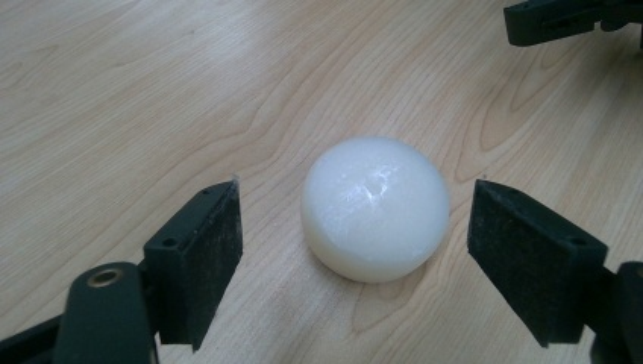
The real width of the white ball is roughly 6 centimetres.
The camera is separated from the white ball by 14 centimetres.
